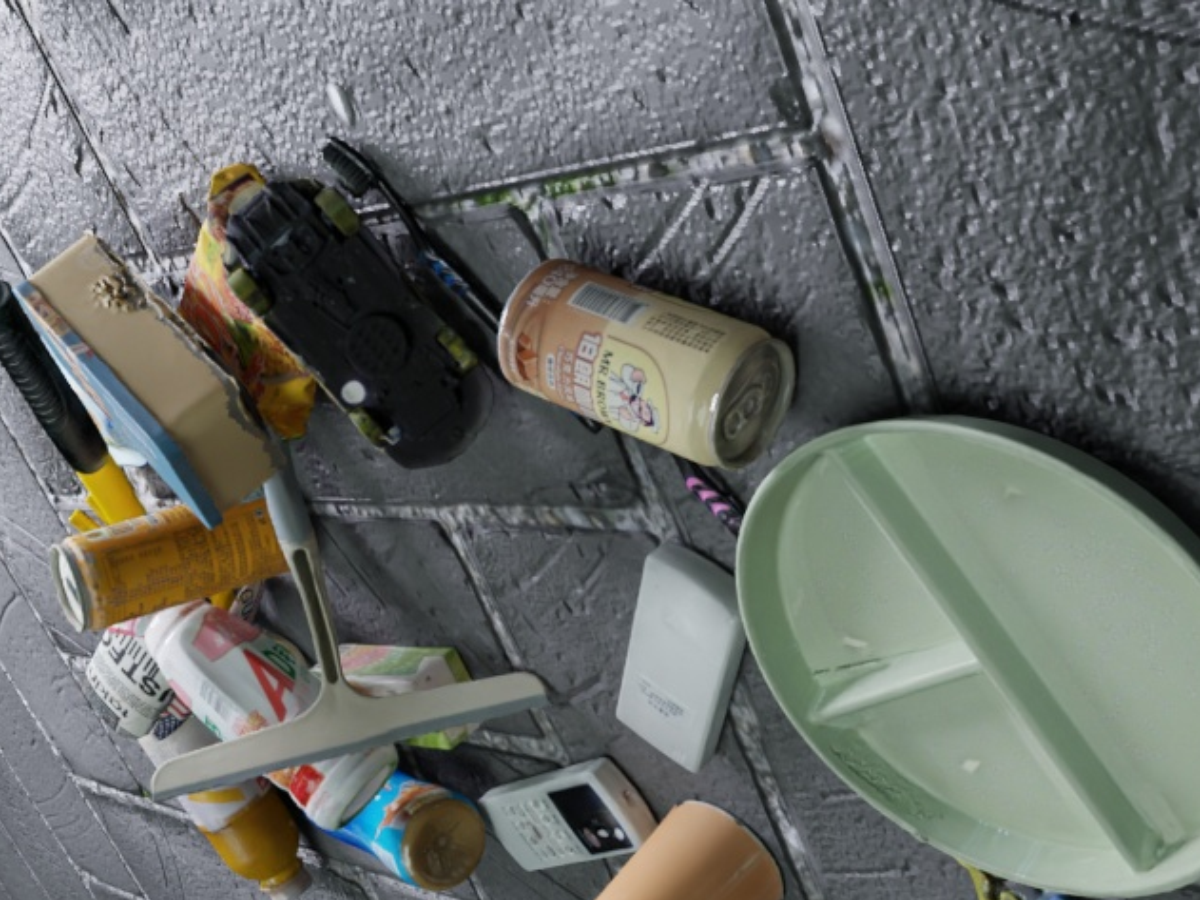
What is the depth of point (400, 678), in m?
1.062
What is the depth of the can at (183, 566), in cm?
105.3
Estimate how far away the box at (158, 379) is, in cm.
95.6
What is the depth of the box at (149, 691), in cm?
118.6
